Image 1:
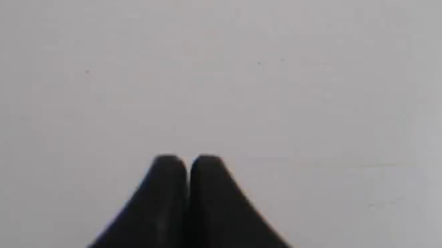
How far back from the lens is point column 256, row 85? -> 433 mm
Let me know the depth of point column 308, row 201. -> 349 mm
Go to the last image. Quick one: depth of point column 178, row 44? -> 468 mm
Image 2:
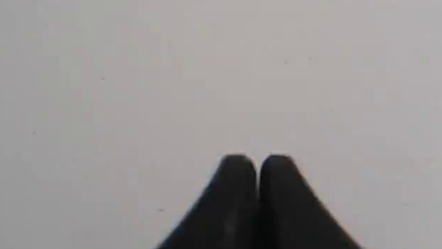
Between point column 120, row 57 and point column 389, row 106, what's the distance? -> 191 mm
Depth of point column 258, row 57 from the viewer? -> 454 mm
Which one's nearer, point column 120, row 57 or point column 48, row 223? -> Point column 48, row 223
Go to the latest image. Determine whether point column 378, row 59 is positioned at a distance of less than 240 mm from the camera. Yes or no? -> No
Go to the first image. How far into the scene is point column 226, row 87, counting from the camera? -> 429 mm
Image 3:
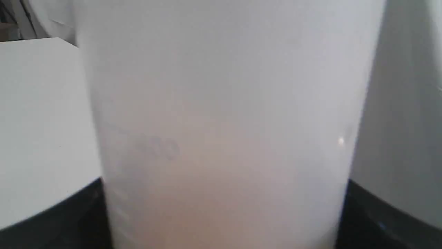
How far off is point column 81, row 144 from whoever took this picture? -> 421 mm
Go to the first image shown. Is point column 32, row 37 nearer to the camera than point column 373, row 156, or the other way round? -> Point column 373, row 156
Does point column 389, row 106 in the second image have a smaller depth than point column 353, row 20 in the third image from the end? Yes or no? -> Yes
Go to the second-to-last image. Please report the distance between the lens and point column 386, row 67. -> 447 mm
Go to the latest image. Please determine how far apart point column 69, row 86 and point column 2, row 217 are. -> 323 mm
